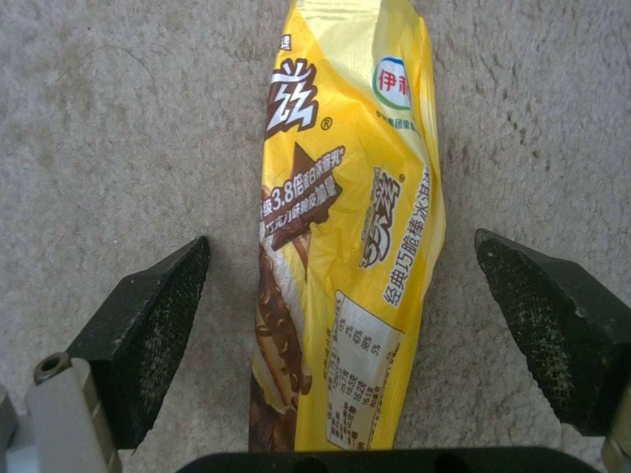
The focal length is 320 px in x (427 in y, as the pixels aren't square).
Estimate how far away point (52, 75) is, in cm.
12.5
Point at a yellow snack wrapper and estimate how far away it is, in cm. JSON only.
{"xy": [348, 249], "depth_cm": 10.8}
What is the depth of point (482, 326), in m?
0.14
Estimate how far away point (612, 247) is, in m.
0.14
